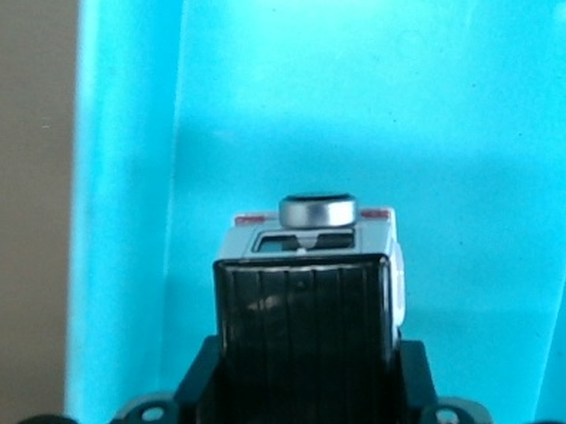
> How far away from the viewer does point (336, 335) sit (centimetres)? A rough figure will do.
Somewhere near 14 cm.
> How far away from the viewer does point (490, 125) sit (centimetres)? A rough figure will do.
Somewhere near 27 cm.
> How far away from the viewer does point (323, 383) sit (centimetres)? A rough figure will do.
Somewhere near 14 cm.
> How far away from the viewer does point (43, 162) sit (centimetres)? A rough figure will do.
Somewhere near 28 cm.
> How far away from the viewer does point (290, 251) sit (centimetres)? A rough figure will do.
Somewhere near 14 cm.
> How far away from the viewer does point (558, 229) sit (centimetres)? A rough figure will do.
Somewhere near 29 cm.
